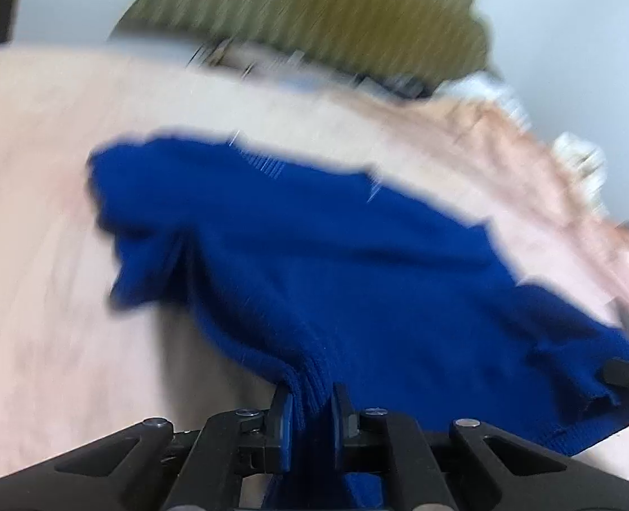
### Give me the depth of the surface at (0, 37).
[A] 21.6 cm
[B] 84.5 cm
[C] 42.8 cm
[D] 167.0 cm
B

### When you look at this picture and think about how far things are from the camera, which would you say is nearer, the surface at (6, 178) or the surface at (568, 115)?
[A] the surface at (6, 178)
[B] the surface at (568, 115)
A

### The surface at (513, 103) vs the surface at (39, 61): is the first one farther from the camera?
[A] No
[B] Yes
B

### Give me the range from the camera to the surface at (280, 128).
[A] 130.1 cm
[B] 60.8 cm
B

